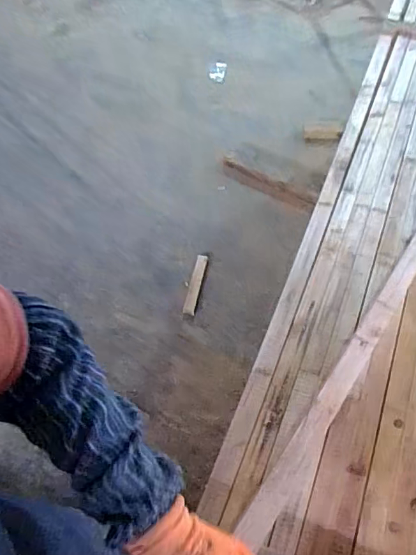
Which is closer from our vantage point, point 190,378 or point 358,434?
point 358,434

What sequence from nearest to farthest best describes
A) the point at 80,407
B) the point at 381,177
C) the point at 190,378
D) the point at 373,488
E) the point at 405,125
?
1. the point at 80,407
2. the point at 373,488
3. the point at 381,177
4. the point at 405,125
5. the point at 190,378

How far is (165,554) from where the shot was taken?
0.347m

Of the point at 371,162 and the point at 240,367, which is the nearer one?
the point at 371,162

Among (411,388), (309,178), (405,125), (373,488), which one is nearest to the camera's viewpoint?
(373,488)

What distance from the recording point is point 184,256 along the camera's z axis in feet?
6.012

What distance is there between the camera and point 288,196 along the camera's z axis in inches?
80.80

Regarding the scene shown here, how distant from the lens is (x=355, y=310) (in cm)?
81.4

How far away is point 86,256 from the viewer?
74.36 inches

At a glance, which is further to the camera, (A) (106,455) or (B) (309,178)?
(B) (309,178)

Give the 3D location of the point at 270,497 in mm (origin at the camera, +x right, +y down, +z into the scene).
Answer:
(86, 309, 537)

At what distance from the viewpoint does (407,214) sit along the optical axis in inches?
38.42

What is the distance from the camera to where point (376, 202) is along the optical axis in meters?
1.013

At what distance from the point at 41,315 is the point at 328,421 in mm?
433

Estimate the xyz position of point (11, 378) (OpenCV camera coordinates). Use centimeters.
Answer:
(-15.4, 8.3, 34.5)

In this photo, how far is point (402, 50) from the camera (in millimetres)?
1456

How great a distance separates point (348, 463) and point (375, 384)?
14.8 centimetres

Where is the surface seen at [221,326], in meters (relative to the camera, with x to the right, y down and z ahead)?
(0.056, 0.194, 1.603)

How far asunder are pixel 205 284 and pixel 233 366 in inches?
15.66

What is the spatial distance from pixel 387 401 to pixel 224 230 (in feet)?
4.509

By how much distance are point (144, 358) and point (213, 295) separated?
38.1 cm

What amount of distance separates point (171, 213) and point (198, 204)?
0.134 m

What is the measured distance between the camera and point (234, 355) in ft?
4.947
